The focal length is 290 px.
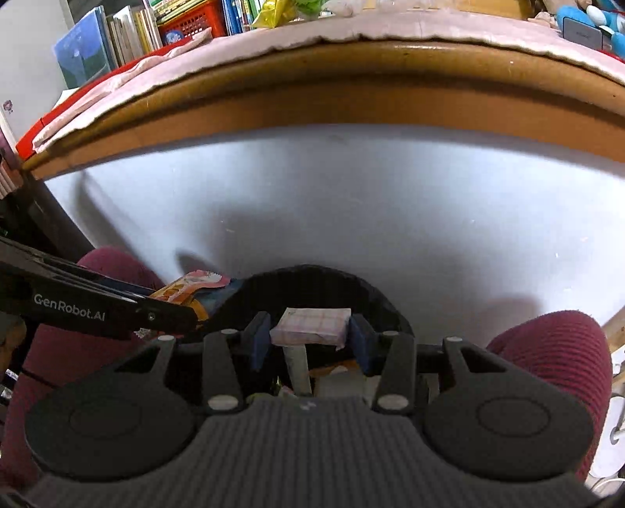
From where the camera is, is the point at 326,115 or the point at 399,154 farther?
the point at 399,154

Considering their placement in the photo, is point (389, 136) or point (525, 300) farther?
point (525, 300)

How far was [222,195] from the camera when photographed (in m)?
0.358

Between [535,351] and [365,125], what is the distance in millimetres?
226

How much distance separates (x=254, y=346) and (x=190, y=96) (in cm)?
22.3

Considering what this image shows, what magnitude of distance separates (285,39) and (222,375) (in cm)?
21.1

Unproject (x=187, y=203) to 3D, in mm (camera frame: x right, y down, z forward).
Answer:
(-177, -67, 393)

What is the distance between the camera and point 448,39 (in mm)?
127

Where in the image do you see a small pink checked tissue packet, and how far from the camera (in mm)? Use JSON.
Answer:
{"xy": [310, 324], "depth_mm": 134}

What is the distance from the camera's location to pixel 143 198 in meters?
0.424

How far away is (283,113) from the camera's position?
0.719 feet

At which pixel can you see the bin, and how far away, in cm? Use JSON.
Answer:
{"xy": [314, 288], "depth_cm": 37.3}

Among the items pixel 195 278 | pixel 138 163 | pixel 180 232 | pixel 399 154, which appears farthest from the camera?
pixel 180 232

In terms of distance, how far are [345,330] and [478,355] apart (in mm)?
68

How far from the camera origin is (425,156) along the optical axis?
233 millimetres

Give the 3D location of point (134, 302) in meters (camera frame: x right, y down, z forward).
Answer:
(-0.086, 0.026, 0.124)

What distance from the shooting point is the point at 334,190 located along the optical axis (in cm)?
29.6

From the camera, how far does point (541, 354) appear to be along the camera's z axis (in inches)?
5.71

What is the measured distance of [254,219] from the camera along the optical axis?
372 mm
